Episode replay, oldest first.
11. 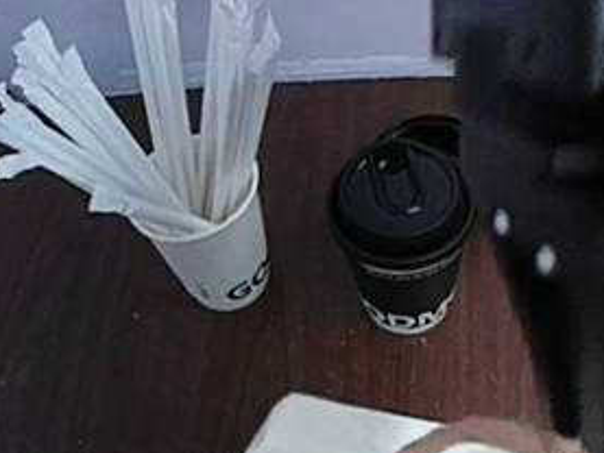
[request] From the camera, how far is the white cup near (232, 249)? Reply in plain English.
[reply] The white cup near (232, 249) sits about 47.1 centimetres away.
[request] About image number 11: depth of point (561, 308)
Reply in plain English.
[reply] Maybe 13.4 centimetres.
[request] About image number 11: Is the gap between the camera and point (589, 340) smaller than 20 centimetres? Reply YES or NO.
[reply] YES.
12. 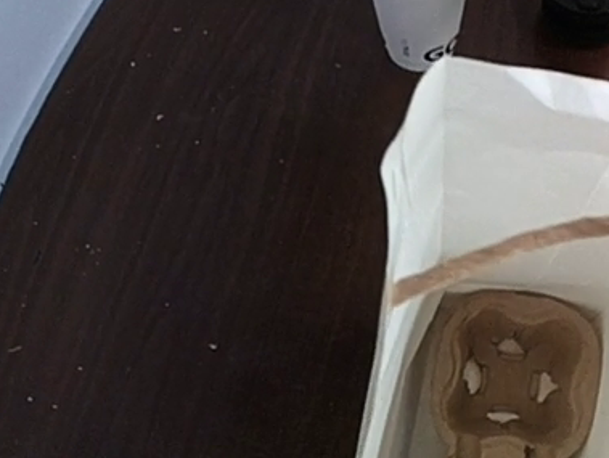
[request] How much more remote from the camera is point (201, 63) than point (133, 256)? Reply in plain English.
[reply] About 6.8 centimetres.
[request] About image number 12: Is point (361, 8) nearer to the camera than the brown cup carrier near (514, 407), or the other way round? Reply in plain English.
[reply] The brown cup carrier near (514, 407) is the nearer one.
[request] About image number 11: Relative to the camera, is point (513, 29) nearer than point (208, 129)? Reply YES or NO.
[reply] YES.
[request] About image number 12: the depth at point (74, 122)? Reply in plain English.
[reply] The depth is 51.7 centimetres.
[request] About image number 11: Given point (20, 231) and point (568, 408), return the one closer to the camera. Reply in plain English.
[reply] Point (568, 408), by the look of it.
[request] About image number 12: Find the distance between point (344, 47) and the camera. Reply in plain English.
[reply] Around 48.2 centimetres.
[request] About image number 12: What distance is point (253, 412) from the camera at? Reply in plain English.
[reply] Its depth is about 37.3 centimetres.
